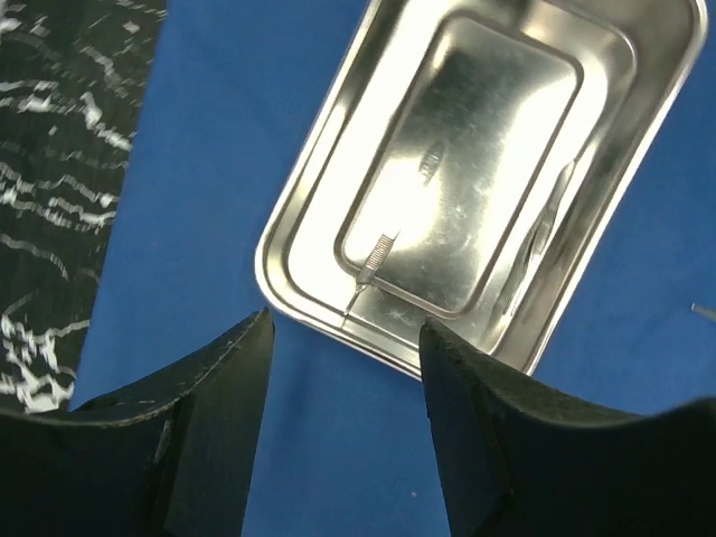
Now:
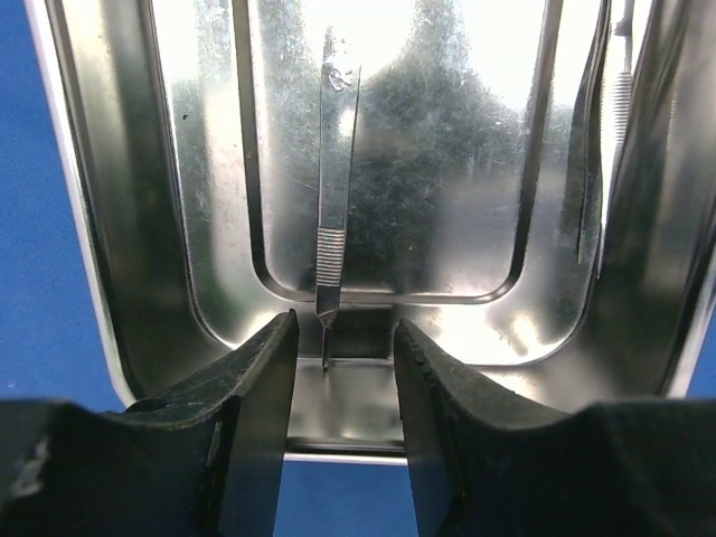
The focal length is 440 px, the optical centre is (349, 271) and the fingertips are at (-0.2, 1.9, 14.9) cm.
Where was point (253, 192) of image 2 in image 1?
[356, 203]
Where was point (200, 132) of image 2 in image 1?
[346, 161]
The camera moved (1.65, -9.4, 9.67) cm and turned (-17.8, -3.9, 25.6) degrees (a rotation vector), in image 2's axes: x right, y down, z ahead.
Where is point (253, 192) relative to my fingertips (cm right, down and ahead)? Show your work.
Match in image 1: (356, 203)
Lens distortion: small
Without the rotation = (356, 203) rotated by (17.8, 3.9, -25.6) degrees = (322, 53)
Disparity in y = 53 − 192 = -139 px
Pixels from centre = 53 − 271 = -218 px
Depth = (focal length × move down − pixels from centre × move ahead) / disparity = (440 × (-9.4) − (-218) × 9.67) / (-139) = (-4136 − (-2108.06)) / (-139) = -2027.94 / (-139) = 14.6 cm
Right of the camera = (x − centre x) × depth / focal length = (253 − 349) × 14.6 / 440 = -3.2 cm
Down from the camera = (y − centre y) × depth / focal length = (192 − 271) × 14.6 / 440 = -2.6 cm
Offset = (right, down, depth) − fingertips = (-3.2, -2.6, 14.6) − (-0.2, 1.9, 14.9) = (-3.0, -4.5, -0.3) cm
Between the fingers? no
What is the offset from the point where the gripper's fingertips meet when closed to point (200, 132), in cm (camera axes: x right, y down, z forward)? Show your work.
Match in image 1: (346, 161)
Lens distortion: small
Without the rotation = (346, 161) rotated by (17.8, 3.9, -25.6) degrees = (290, 11)
Disparity in y = 11 − 132 = -121 px
Pixels from centre = 11 − 271 = -260 px
Depth = (focal length × move down − pixels from centre × move ahead) / disparity = (440 × (-9.4) − (-260) × 9.67) / (-121) = (-4136 − (-2514.2)) / (-121) = -1621.8 / (-121) = 13.4 cm
Right of the camera = (x − centre x) × depth / focal length = (200 − 349) × 13.4 / 440 = -4.5 cm
Down from the camera = (y − centre y) × depth / focal length = (132 − 271) × 13.4 / 440 = -4.2 cm
Offset = (right, down, depth) − fingertips = (-4.5, -4.2, 13.4) − (-0.2, 1.9, 14.9) = (-4.3, -6.1, -1.5) cm
Between the fingers? no
